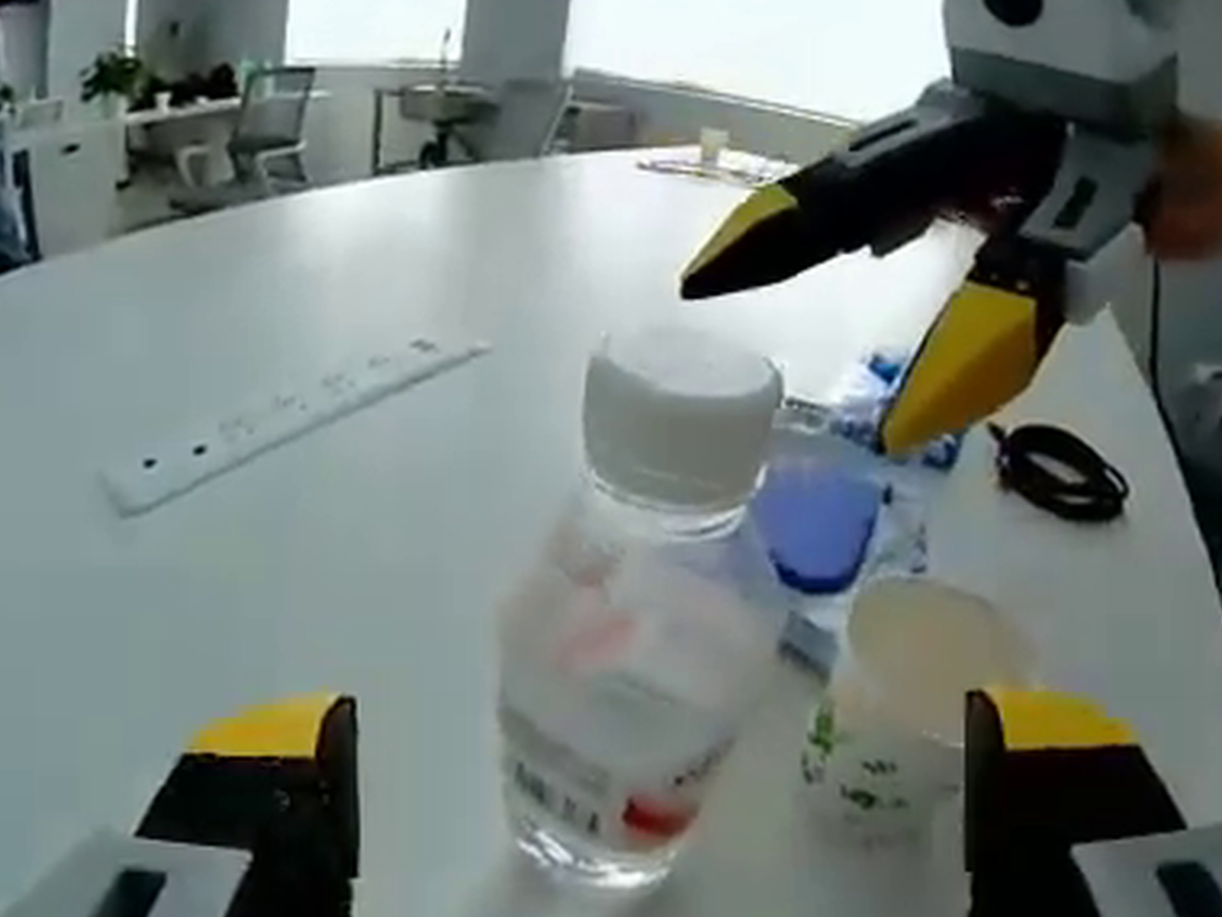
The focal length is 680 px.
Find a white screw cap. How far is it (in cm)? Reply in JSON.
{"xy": [683, 407], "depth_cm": 9.9}
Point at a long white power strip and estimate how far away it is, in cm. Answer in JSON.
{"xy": [268, 423], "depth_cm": 37.0}
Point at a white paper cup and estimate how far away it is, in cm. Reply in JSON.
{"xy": [924, 641], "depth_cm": 18.9}
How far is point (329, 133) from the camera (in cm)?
304.5
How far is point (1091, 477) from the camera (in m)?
0.440
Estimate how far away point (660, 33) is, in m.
2.439
